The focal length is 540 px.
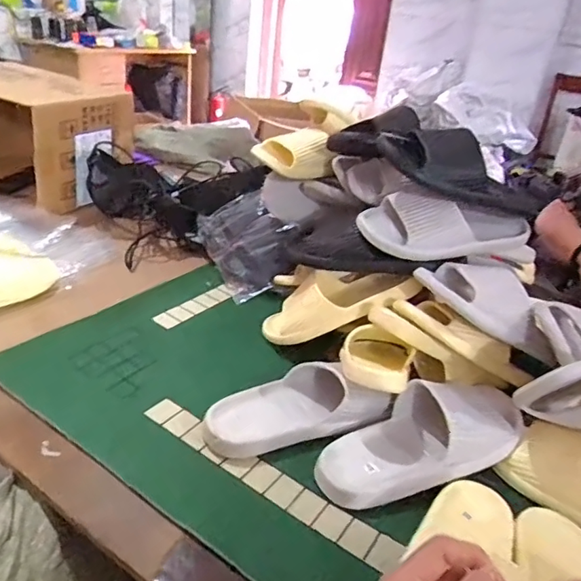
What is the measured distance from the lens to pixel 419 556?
355 mm

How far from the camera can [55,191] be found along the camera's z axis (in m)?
1.132

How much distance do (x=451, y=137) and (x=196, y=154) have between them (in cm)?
102.4

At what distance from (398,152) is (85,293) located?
0.553 m

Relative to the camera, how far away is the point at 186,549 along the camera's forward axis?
0.516m

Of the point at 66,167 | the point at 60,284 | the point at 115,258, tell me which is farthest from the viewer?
the point at 66,167

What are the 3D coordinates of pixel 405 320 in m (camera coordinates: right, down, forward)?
(0.151, 0.040, 0.704)

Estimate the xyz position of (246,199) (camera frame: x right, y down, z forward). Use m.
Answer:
(-0.088, -0.180, 1.054)

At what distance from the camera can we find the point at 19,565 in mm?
496

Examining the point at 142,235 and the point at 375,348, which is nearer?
the point at 375,348

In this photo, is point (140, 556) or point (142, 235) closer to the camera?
point (140, 556)

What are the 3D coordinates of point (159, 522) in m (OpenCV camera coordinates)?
(-0.132, 0.233, 0.536)

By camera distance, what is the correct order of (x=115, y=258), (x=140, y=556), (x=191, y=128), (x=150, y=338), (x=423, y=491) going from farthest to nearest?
(x=191, y=128) → (x=115, y=258) → (x=150, y=338) → (x=423, y=491) → (x=140, y=556)

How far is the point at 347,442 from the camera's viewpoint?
2.080 feet

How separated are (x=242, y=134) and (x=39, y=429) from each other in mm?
1184

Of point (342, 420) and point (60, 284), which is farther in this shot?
point (60, 284)

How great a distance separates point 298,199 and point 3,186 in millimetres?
796

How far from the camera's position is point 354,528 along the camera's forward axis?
561 millimetres

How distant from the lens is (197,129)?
62.50 inches

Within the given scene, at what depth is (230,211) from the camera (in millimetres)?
1059

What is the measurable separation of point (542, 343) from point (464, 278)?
5.01 inches

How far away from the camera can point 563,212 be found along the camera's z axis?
1.272 m

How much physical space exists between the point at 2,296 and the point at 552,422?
0.796 meters
